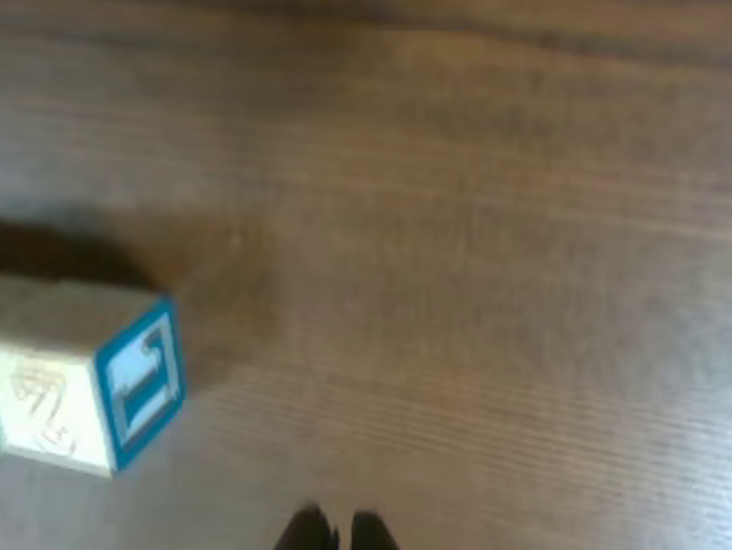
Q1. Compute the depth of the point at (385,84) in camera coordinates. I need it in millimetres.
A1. 131 mm

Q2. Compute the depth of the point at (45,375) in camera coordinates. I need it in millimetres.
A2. 147 mm

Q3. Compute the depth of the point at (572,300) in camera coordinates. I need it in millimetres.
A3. 138 mm

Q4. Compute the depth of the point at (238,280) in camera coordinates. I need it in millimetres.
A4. 160 mm

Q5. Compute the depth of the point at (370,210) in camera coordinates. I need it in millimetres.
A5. 143 mm

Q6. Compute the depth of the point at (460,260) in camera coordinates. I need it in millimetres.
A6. 141 mm

